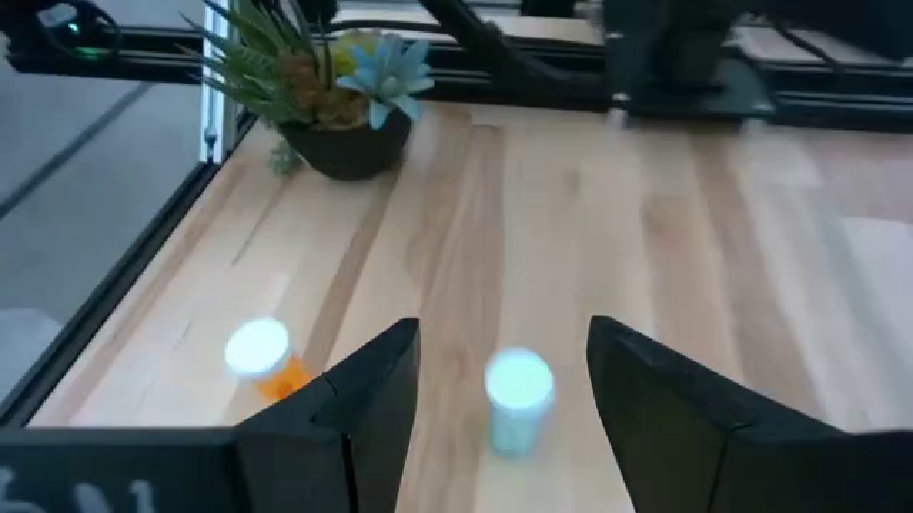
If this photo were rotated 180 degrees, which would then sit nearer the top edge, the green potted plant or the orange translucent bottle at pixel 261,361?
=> the orange translucent bottle
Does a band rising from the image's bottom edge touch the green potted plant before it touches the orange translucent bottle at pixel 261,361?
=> no
